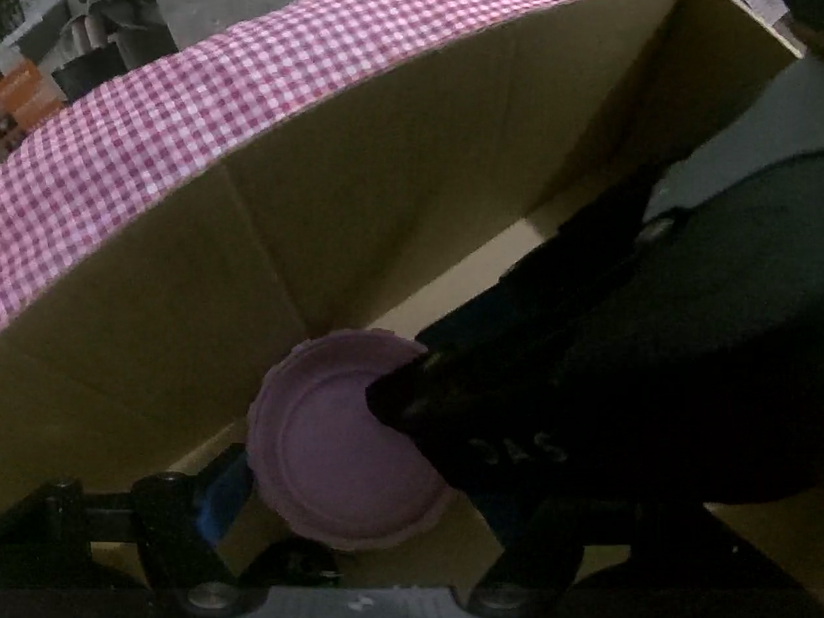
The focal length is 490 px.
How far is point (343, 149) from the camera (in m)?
0.103
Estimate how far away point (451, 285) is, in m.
0.192
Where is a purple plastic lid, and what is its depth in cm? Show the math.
Pixel: (335, 449)
Endpoints: (323, 336), (365, 549)
Apparent span = √((365 - 323)² + (549 - 336)²) = 217 px
True span ≈ 6.9 cm
Distance from the camera = focal length × true span / apparent span = 490 × 6.9 / 217 = 15.6 cm
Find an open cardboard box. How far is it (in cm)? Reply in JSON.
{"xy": [421, 187], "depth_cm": 13.4}
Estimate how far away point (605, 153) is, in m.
0.198
